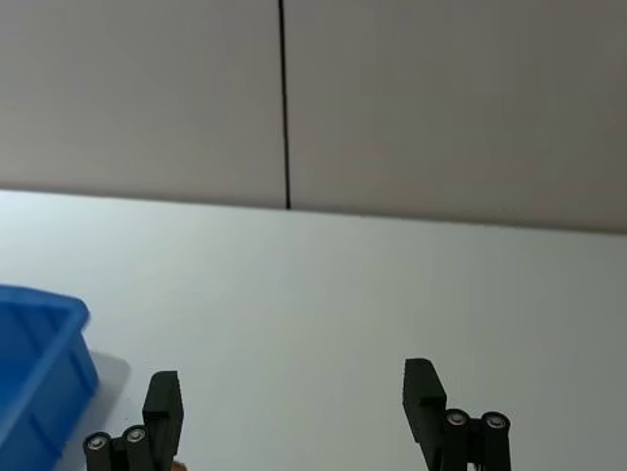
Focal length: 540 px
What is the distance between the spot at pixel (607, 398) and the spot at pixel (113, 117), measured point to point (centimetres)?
My estimate is 45.8 cm.
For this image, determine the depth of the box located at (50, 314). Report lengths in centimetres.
The box located at (50, 314) sits about 33.0 cm away.
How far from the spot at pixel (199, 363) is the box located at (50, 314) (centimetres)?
Roughly 10.8 cm.
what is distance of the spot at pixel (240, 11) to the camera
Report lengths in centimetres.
Its depth is about 41.9 cm.
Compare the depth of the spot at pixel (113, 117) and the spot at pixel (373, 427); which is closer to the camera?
The spot at pixel (373, 427) sits closer.
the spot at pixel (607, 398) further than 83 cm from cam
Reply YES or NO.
NO.
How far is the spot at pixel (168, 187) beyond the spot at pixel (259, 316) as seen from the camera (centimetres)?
About 11.4 cm further away.
